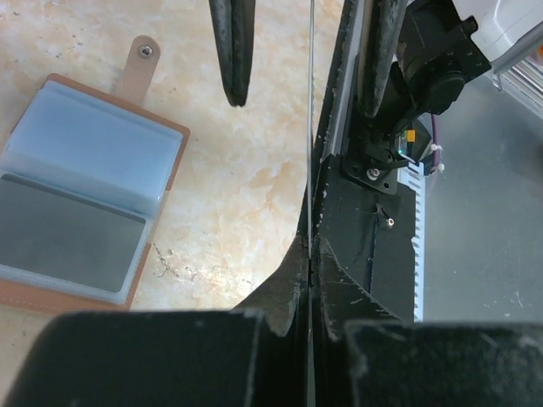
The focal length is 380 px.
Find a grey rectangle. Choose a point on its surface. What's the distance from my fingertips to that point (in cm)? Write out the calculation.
Where the fingertips would meet: at (311, 247), depth ≈ 14.9 cm
Grey rectangle: at (39, 230), depth ≈ 22.0 cm
Ahead = object depth - fingertip depth = 22.0 - 14.9 = 7.1 cm
Right of the fingertips ≈ -16.0 cm
Down from the fingertips ≈ 0.0 cm
Total distance = √(ahead² + right² + down²) = √(7.1² + (-16.0)² + 0.0²) = 17.5 cm
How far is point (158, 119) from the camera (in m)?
0.29
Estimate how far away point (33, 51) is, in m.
0.27
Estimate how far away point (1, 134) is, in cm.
24.0
